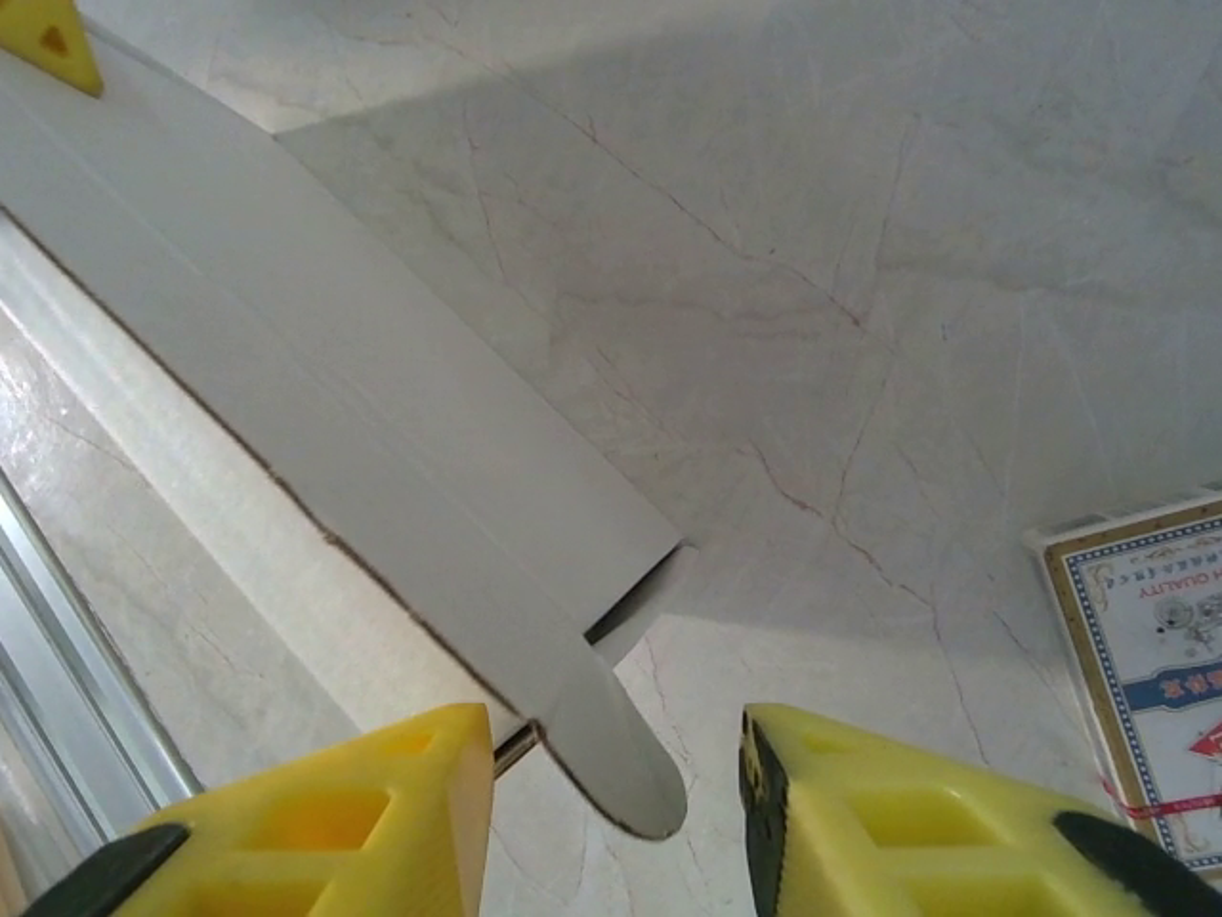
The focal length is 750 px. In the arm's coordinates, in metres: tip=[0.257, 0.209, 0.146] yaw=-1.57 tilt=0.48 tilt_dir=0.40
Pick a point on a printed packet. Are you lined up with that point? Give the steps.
Printed packet: pixel (1146, 660)
Spot straight below the gripper: (701, 571)
Gap right in the image ≈ 0.109 m
Gap up in the image ≈ -0.016 m
Image right, in the arm's axes = (cos(yaw), sin(yaw)) = (cos(-1.57), sin(-1.57)) = (0.001, -1.000)
Image up, in the arm's axes = (-sin(yaw), cos(yaw)) = (1.000, 0.001)
Move = gap right × image right + gap up × image up = 0.109 × (0.001, -1.000) + (-0.016) × (1.000, 0.001) = (-0.016, -0.109) m
Target = tip + move = (0.257, 0.209) + (-0.016, -0.109) = (0.241, 0.100) m
Length of the move = √((-0.016)² + (-0.109)²) = 0.110 m
Lined up (within 0.02 m)? 0.110 ≥ 0.02, so no
